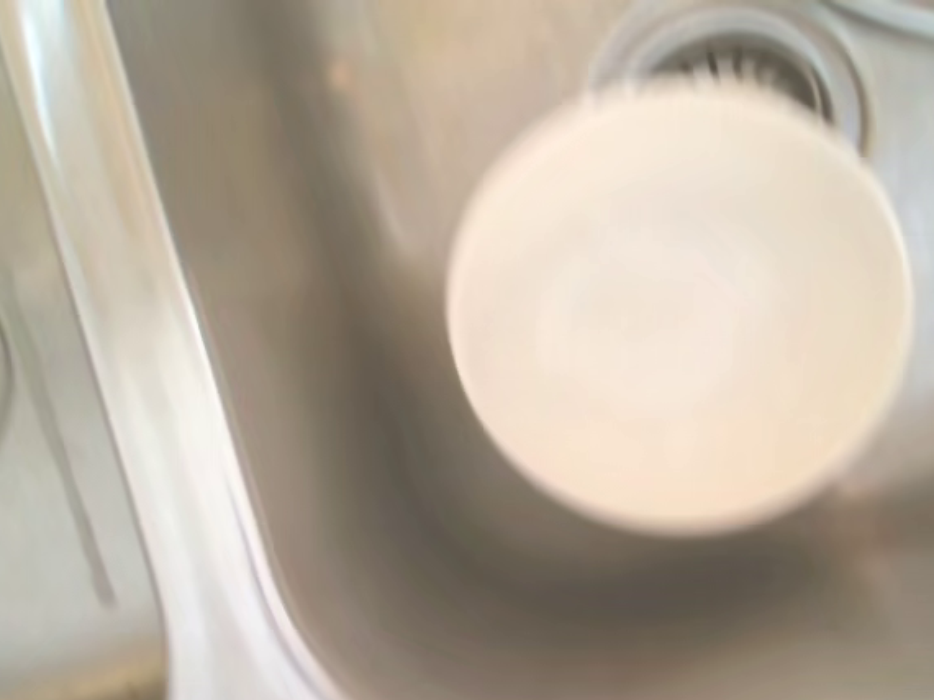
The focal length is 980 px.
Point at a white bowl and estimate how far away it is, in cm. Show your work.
Location: (682, 295)
Endpoints: (448, 308), (910, 308)
Span in the image = 910 - 448 = 462 px
True span: about 15.4 cm
Distance from the camera = focal length * true span / span in the image = 980 * 15.4 / 462 = 32.7 cm
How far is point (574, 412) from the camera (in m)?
0.351
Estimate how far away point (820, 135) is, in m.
0.327
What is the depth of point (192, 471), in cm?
24.0
